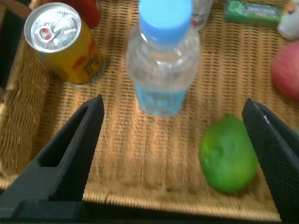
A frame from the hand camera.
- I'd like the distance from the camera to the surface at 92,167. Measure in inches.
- 10.5 inches
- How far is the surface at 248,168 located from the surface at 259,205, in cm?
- 4.4 centimeters
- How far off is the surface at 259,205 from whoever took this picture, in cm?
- 20.6 centimeters
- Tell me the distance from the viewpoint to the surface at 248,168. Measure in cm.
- 20.2 centimeters
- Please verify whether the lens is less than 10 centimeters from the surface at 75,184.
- yes
